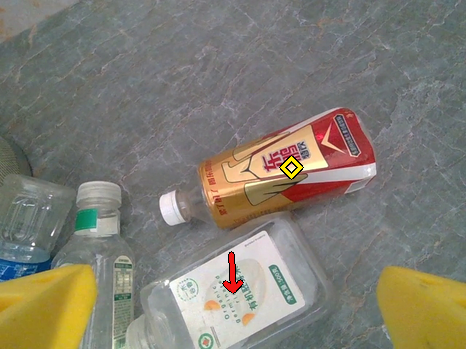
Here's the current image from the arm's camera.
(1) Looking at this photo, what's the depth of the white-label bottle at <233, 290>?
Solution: Approximately 212 millimeters
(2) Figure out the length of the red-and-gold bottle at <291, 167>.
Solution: Approximately 180 millimeters
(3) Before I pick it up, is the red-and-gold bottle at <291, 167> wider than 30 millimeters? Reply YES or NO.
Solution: YES
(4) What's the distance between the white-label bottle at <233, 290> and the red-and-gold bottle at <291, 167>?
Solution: Approximately 103 millimeters
